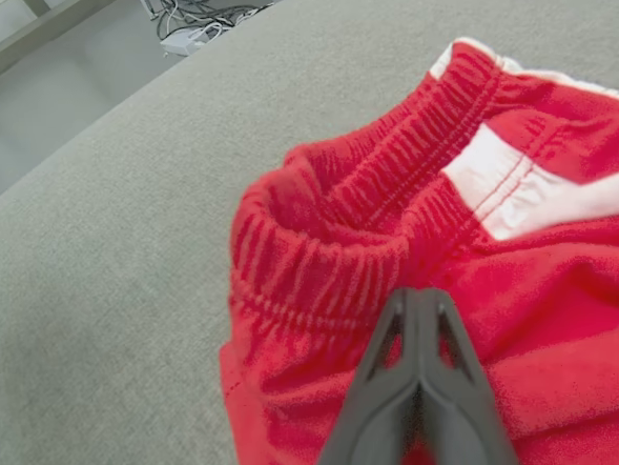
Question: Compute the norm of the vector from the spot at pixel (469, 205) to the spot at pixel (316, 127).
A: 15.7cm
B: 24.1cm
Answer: A

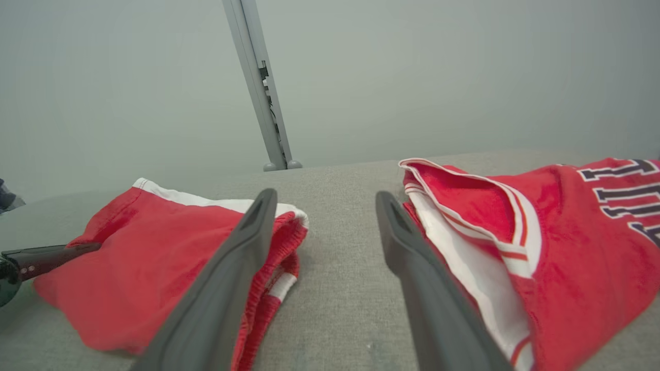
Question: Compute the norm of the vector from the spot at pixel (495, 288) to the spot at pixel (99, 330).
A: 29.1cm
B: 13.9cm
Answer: A

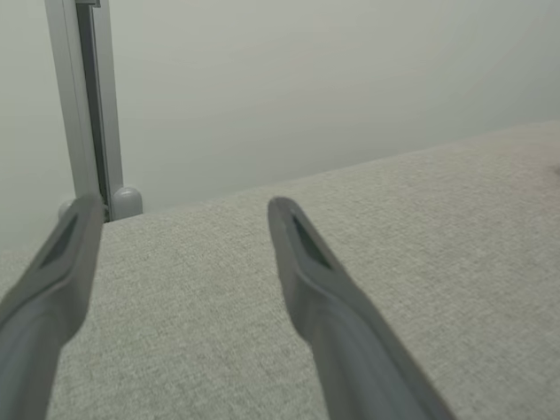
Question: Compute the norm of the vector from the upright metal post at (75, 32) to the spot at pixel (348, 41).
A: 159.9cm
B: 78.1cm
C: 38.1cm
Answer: C

